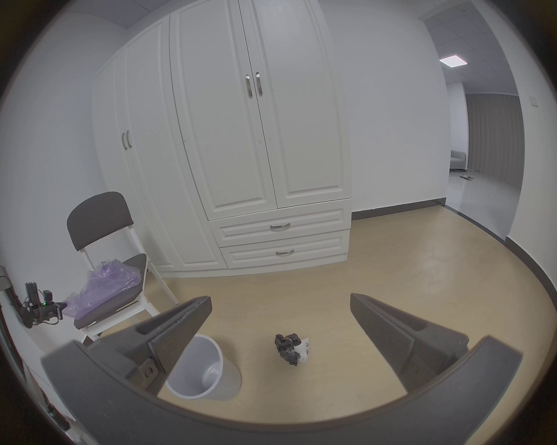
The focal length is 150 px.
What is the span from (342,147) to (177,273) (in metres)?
1.387

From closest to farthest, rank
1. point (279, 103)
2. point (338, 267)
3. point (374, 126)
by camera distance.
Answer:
1. point (279, 103)
2. point (338, 267)
3. point (374, 126)

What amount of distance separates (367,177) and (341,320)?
119.5 cm

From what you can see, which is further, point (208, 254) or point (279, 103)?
point (208, 254)

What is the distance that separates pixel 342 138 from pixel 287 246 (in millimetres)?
645

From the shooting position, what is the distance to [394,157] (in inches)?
44.39

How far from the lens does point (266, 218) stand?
0.795 meters

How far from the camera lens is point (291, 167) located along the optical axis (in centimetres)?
68.6

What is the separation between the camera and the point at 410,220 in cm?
119.8

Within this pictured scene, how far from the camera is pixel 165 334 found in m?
0.045

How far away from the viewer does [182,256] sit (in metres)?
0.932

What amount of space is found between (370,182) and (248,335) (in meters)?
1.499

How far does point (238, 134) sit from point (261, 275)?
844mm

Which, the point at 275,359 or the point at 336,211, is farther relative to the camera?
the point at 336,211

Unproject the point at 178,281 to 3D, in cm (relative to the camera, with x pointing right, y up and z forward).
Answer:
(-79.8, -46.4, 102.0)

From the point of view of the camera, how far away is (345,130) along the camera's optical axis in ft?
1.963

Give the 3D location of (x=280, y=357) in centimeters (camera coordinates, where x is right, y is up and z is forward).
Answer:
(0.7, -56.4, 50.2)

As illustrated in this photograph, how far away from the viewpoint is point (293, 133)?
0.614 metres

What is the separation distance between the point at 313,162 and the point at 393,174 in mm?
1090

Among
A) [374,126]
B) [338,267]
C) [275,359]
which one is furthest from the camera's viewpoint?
[374,126]

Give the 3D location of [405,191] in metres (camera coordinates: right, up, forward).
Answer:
(1.318, 0.329, 1.265)

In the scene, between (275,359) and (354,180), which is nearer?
(275,359)

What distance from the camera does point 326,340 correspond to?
53.4cm
